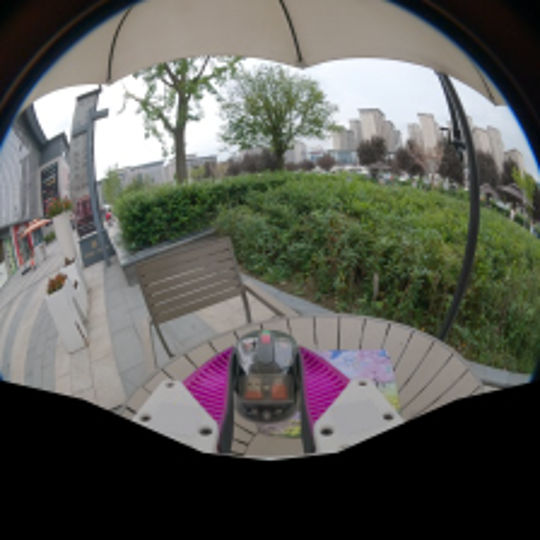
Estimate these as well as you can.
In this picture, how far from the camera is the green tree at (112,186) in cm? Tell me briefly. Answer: The depth is 379.7 cm.
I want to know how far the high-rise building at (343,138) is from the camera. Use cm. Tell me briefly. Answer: It's roughly 491.1 cm from the lens.
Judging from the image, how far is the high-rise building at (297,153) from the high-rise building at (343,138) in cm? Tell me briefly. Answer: 144.3 cm
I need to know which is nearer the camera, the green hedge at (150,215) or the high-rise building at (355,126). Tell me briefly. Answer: The green hedge is closest.
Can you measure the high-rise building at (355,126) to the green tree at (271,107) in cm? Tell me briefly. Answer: About 237.4 cm, straight-line.
